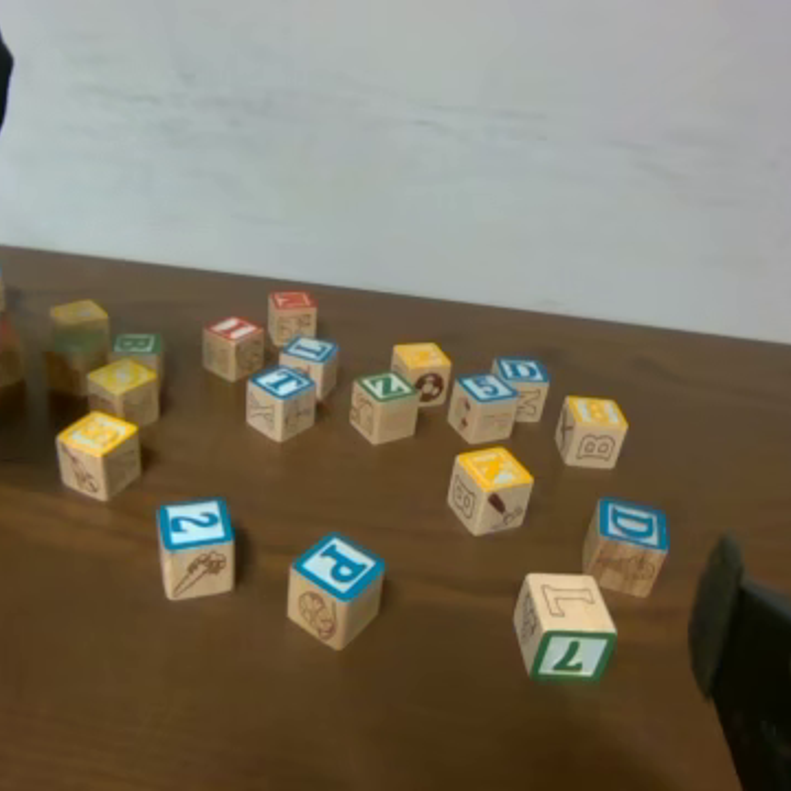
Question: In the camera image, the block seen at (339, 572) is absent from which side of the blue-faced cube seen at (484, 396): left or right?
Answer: Right

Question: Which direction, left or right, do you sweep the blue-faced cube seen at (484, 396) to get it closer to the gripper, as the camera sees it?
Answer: Left

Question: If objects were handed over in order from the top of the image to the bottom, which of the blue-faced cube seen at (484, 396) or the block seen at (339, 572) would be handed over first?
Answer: The blue-faced cube

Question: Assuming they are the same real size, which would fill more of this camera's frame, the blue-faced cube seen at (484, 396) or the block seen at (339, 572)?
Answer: The block

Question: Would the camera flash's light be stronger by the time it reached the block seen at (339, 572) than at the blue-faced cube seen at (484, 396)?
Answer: Yes

